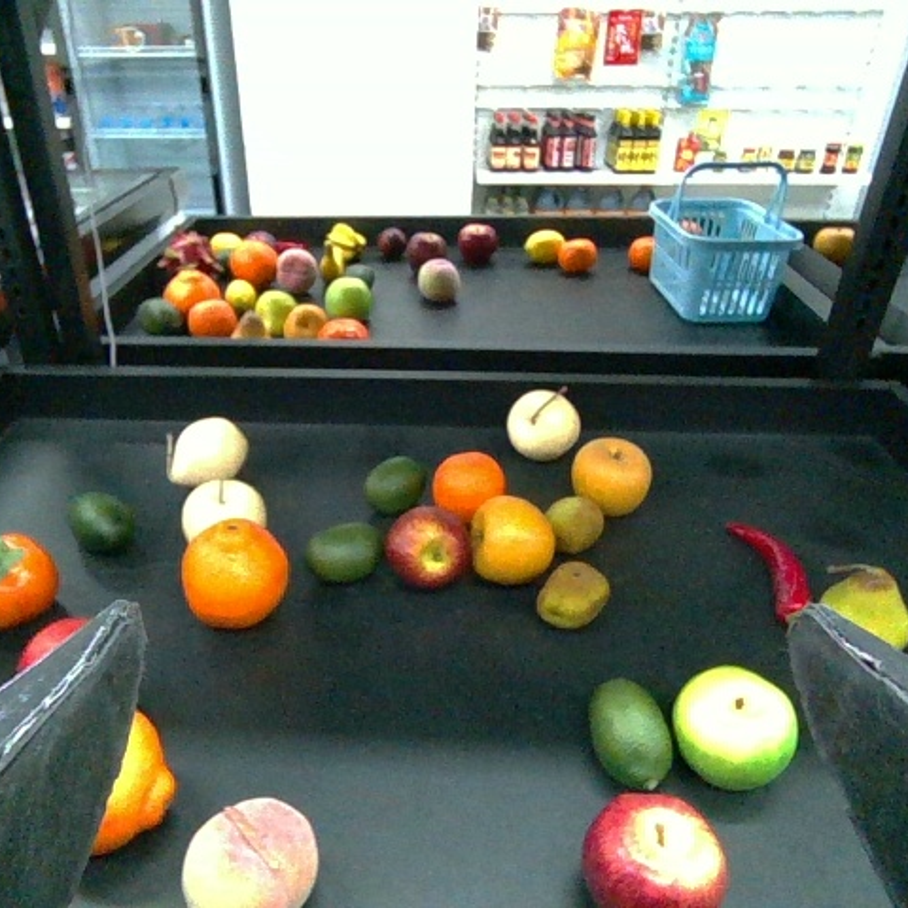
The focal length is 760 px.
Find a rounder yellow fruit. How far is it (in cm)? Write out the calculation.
Pixel: (611, 475)
Opposite edges: (577, 449), (645, 497)
Apparent size = sqrt((645 - 577)^2 + (497 - 449)^2) = 83 px
True size ≈ 9.3 cm
Distance = focal length * true size / apparent size = 760 * 9.3 / 83 = 85.2 cm
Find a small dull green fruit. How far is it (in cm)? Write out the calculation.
Pixel: (574, 521)
Opposite edges: (568, 495), (586, 549)
Apparent size = sqrt((586 - 568)^2 + (549 - 495)^2) = 57 px
True size ≈ 5.9 cm
Distance = focal length * true size / apparent size = 760 * 5.9 / 57 = 78.7 cm
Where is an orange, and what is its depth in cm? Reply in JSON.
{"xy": [470, 483], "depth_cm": 80.5}
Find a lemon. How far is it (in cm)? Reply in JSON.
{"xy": [545, 248], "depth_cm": 169.5}
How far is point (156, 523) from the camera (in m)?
0.840
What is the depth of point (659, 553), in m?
0.793
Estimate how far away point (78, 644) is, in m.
0.085
